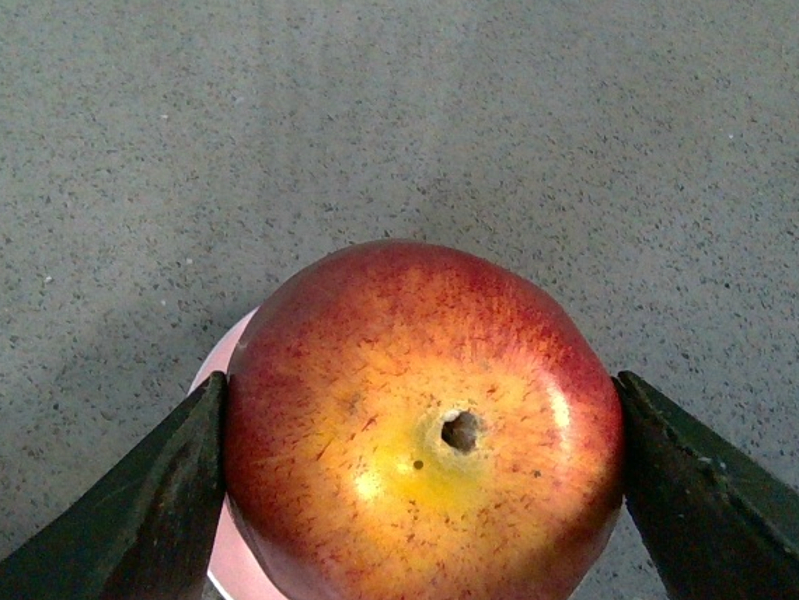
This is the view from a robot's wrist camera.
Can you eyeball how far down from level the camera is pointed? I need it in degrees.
About 60 degrees

